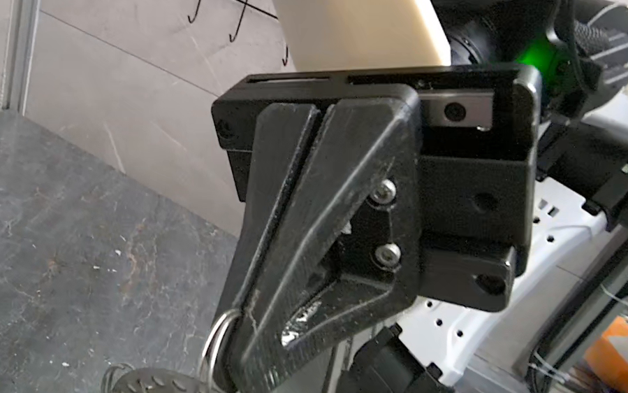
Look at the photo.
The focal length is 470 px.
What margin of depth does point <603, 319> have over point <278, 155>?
62.6 centimeters.

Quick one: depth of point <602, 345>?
86.5 centimeters.

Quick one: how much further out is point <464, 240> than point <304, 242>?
4.1 centimeters.

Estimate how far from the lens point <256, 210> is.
12.8 centimeters.

